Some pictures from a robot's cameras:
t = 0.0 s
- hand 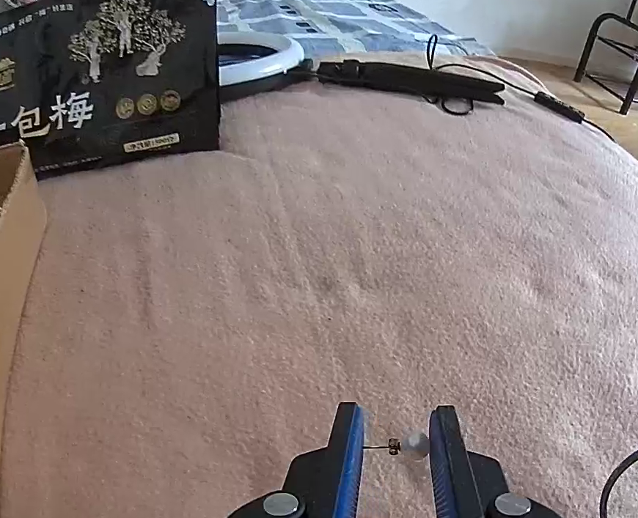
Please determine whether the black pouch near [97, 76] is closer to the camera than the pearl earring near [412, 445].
no
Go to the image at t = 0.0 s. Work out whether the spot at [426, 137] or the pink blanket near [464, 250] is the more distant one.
the spot at [426, 137]
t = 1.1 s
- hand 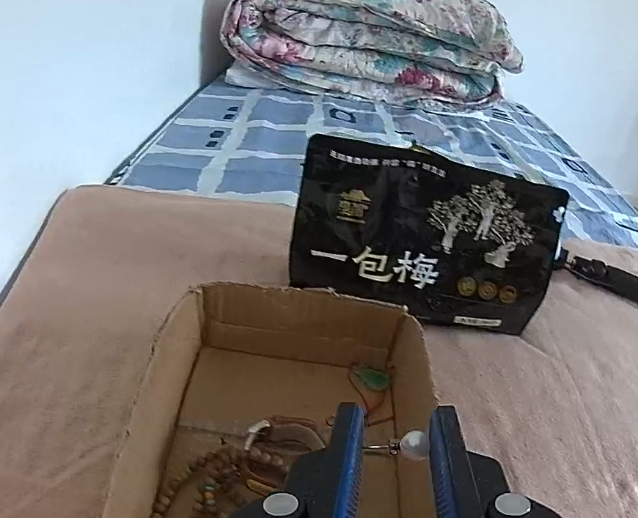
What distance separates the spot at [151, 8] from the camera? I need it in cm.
62.3 cm
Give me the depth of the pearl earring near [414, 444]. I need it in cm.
11.4 cm
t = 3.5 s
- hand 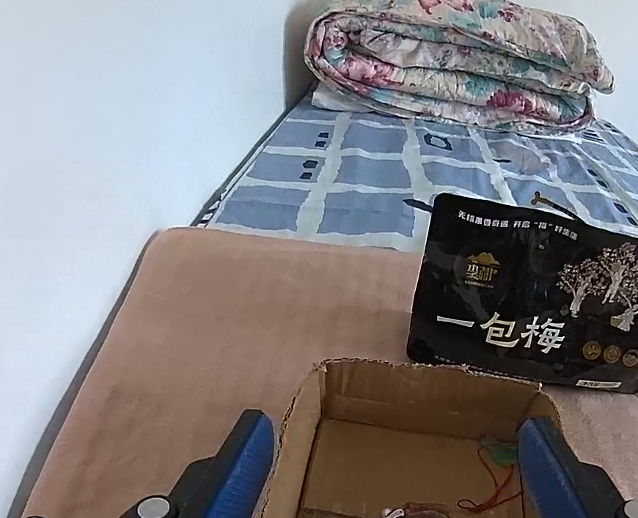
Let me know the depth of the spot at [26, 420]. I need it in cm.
28.9 cm
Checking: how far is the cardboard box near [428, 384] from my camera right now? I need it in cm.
29.6 cm
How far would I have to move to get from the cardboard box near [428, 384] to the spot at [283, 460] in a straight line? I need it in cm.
11.6 cm
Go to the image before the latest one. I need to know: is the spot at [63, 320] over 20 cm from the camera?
yes
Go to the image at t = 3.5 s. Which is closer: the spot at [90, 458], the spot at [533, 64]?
the spot at [90, 458]
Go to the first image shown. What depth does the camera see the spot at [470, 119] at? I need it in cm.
44.3 cm
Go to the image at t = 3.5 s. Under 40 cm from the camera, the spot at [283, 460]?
yes
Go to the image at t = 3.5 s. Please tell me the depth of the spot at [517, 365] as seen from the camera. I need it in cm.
34.5 cm
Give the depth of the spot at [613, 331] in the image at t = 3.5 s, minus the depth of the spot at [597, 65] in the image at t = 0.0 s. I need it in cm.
-149.7 cm
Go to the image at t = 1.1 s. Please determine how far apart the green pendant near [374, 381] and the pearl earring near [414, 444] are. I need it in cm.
22.7 cm
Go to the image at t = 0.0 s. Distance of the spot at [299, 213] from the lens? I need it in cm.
30.4 cm
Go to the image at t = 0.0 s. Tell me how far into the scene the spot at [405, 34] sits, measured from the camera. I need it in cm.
73.7 cm
